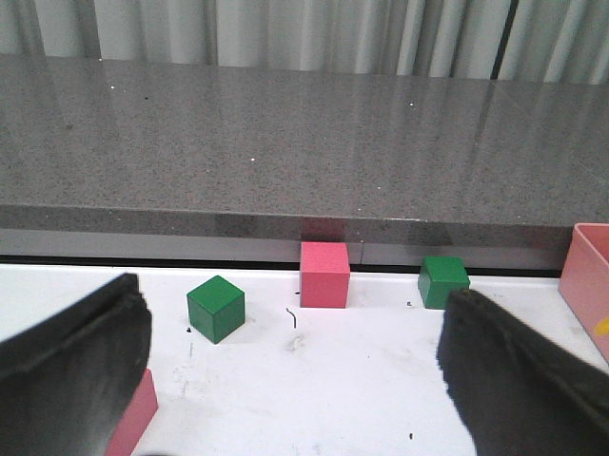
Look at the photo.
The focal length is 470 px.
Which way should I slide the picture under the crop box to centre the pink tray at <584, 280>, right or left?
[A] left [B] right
A

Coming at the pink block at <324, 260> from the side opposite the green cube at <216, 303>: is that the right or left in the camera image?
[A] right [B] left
A

